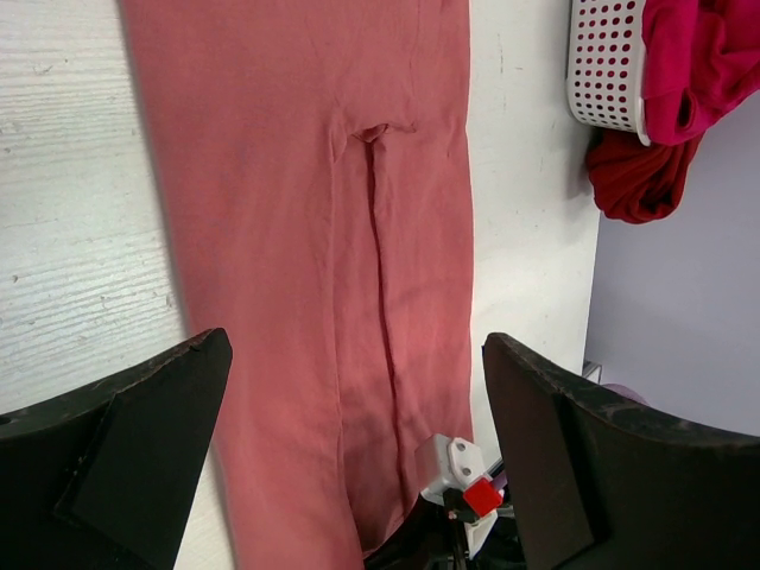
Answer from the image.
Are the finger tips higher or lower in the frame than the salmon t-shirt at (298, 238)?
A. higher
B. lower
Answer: B. lower
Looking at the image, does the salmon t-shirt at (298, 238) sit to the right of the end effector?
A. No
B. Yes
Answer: A. No
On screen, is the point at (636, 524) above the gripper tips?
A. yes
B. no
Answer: B. no
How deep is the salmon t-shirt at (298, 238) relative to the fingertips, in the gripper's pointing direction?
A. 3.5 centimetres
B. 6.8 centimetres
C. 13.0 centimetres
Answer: C. 13.0 centimetres
